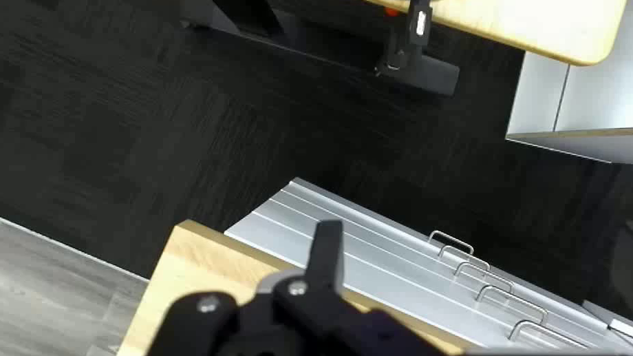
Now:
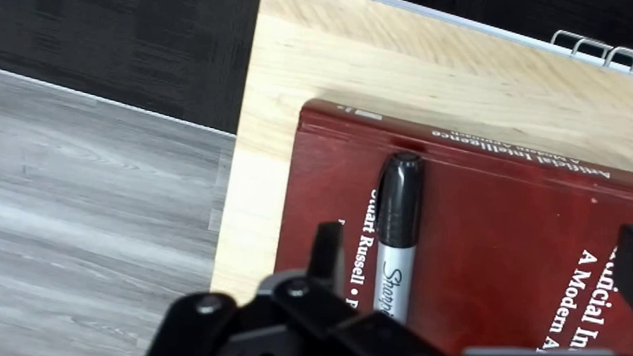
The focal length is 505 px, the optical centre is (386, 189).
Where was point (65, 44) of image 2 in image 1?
out of view
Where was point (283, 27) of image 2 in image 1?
[178, 263]
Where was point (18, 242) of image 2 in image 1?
out of view
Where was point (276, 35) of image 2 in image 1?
[171, 267]
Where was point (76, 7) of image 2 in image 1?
[9, 137]
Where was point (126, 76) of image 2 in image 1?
[40, 205]
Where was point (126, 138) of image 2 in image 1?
[21, 263]
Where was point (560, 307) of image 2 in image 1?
out of view
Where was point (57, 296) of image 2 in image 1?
out of view
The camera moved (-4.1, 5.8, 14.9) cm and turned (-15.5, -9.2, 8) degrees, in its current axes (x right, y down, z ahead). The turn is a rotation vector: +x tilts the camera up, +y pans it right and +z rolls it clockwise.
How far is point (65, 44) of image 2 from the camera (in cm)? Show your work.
Match in image 1: out of view, so can't triangulate
Depth ≈ 116.0 cm
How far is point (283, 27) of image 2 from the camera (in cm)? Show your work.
Match in image 1: (178, 263)
Lens distortion: small
With the camera's turn undone = (178, 263) rotated by (15.5, 9.2, -8) degrees = (271, 147)
Parallax in y = 147 − 27 = 120 px
Pixels from centre = 147 − 189 = -42 px
Depth = (focal length × move down − pixels from centre × move ahead) / parallax = (505 × 5.8 − (-42) × 14.9) / 120 = (2929 − (-625.8)) / 120 = 3554.8 / 120 = 29.6 cm
